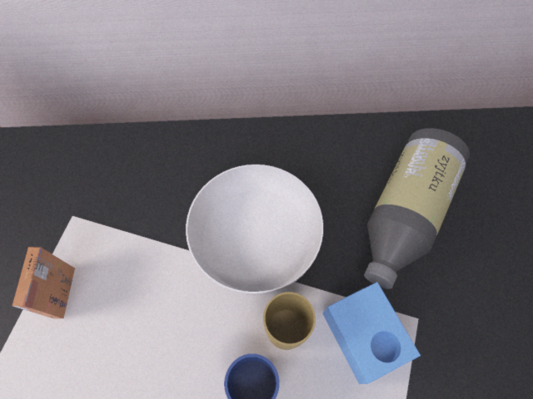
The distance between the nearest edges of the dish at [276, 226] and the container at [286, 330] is 1 centimeter.
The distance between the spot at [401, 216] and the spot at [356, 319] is 11 centimeters.
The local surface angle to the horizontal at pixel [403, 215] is 13 degrees.
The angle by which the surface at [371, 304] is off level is 0 degrees.
